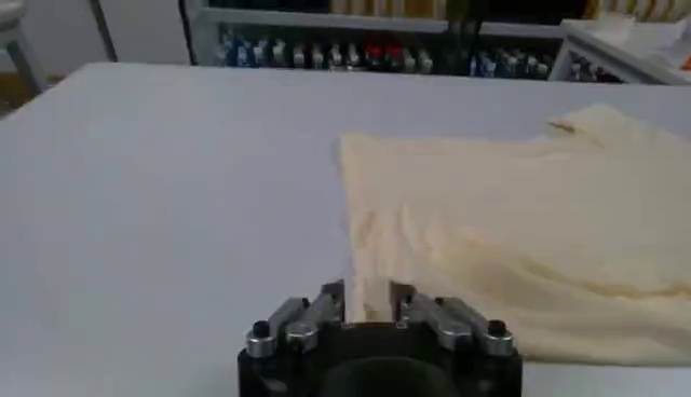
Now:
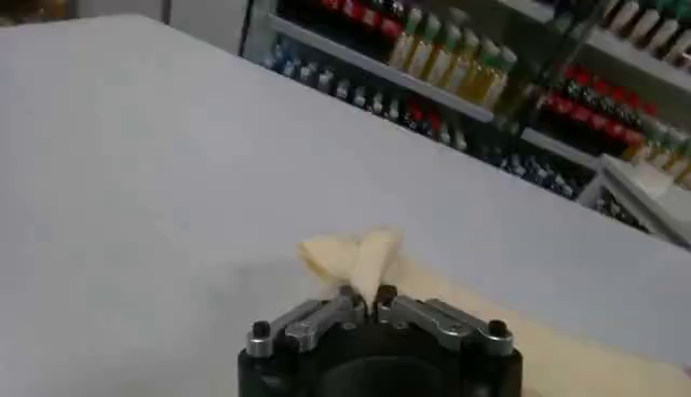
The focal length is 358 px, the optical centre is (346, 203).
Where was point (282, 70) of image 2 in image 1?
[237, 59]
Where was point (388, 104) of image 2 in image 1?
[346, 51]
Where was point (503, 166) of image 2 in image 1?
[475, 69]
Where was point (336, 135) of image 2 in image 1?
[301, 102]
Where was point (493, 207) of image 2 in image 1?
[455, 112]
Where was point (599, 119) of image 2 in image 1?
out of view
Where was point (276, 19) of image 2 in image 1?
[212, 11]
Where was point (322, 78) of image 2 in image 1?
[276, 50]
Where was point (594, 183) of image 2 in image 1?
[563, 52]
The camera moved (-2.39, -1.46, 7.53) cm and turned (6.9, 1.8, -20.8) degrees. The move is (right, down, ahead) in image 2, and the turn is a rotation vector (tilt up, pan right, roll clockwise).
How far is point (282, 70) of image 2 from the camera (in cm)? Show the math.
Match in image 1: (237, 59)
Lens distortion: small
Without the rotation = (237, 59) rotated by (-6.9, -1.8, 20.8) degrees = (279, 76)
Disparity in y = 76 - 70 = 6 px, too small to triangulate
Depth by eye ≈ 133.9 cm
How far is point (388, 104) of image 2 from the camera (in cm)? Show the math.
Match in image 1: (346, 51)
Lens distortion: small
Without the rotation = (346, 51) rotated by (-6.9, -1.8, 20.8) degrees = (379, 106)
Disparity in x = 379 - 388 = -9 px, too small to triangulate
Depth by eye ≈ 141.6 cm
